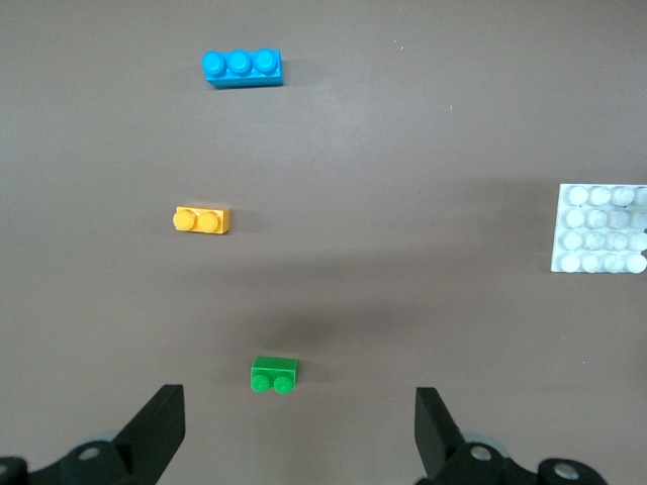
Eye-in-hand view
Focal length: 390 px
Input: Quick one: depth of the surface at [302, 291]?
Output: ~56.9 cm
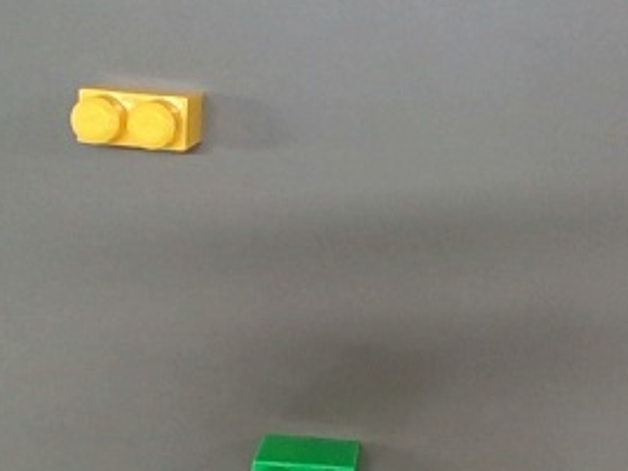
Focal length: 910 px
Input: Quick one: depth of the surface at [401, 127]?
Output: ~54.7 cm
